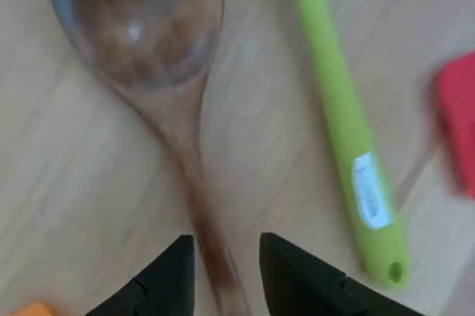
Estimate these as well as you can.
Input: A caption banner slides in from one edge of the photo. From which edge, bottom or top, must it come to cover the lime-green plastic spoon @ (376, 224) before the brown wooden spoon @ (142, 31)?
Output: Bottom.
Input: If the lime-green plastic spoon @ (376, 224) were slid left in the camera's view with the gripper held still, would the two get closer?
Output: Yes.
Input: To swap the lime-green plastic spoon @ (376, 224) and the brown wooden spoon @ (142, 31), which way should someone at the camera slide the brown wooden spoon @ (142, 31), left or right?
Output: Right.
Input: Would a gripper entering from the left border of the photo reach the brown wooden spoon @ (142, 31) sooner than one entering from the right border?
Output: Yes.
